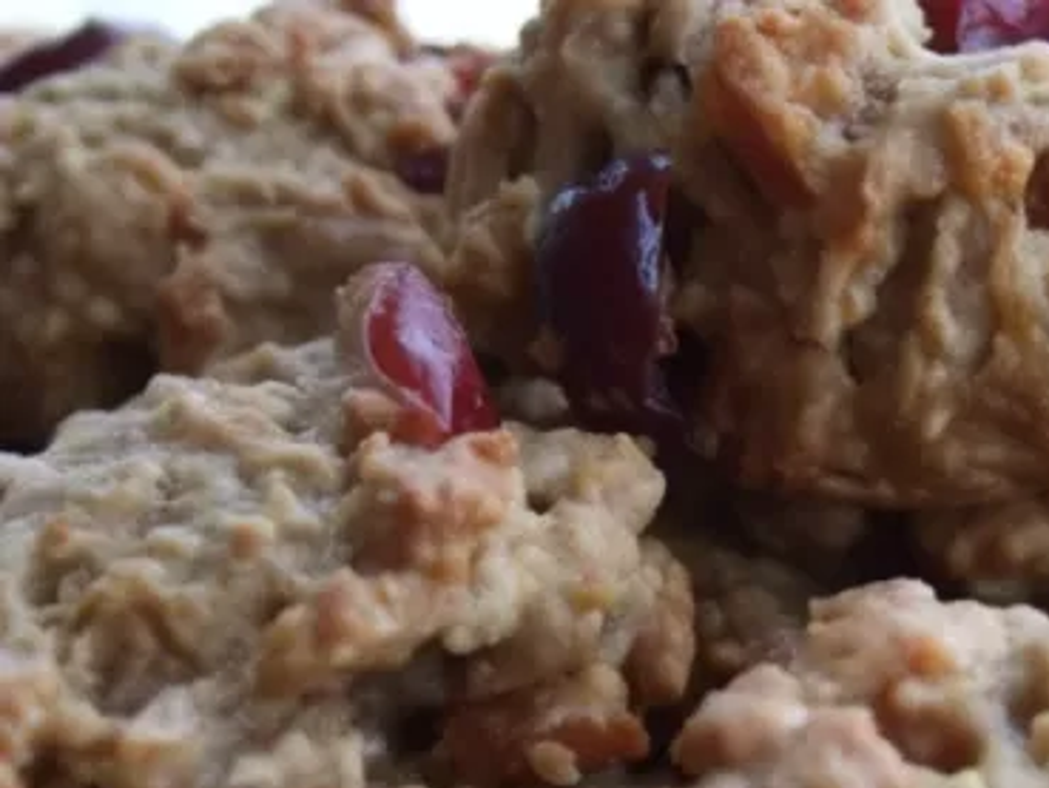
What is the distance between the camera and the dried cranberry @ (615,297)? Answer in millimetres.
About 175 millimetres.
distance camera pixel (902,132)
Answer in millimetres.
About 173 millimetres.
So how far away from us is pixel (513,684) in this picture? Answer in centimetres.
About 16.6 centimetres.
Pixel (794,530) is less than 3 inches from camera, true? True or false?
False.
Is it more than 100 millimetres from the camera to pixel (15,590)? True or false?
True.
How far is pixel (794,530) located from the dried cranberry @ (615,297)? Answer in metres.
About 0.020 metres.
